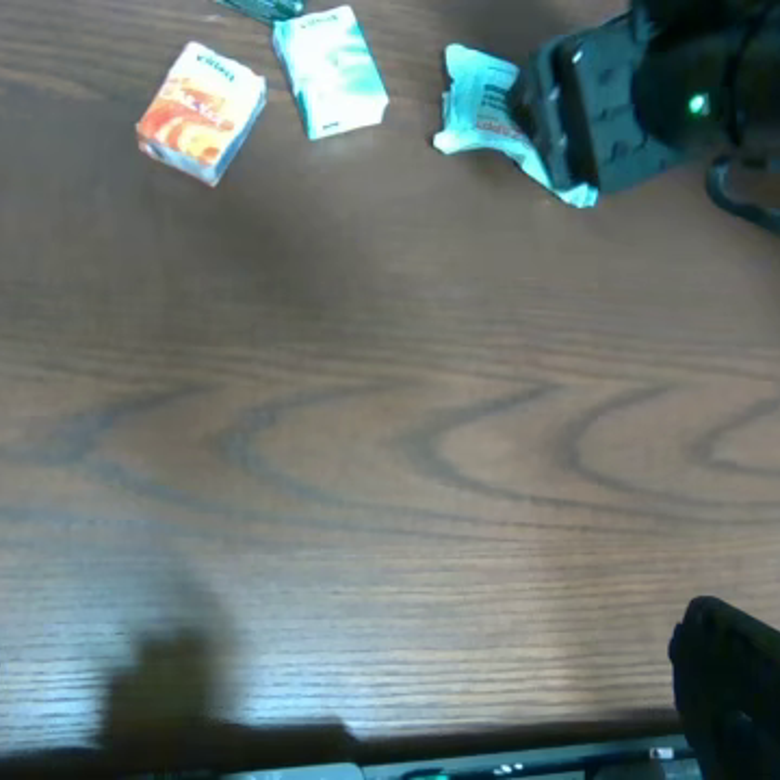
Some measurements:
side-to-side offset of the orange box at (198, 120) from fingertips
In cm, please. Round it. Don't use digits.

Left by seven centimetres.

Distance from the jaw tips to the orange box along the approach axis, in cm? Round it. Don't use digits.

Thirty-seven centimetres.

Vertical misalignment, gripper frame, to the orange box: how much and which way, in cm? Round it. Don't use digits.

Up by three centimetres.

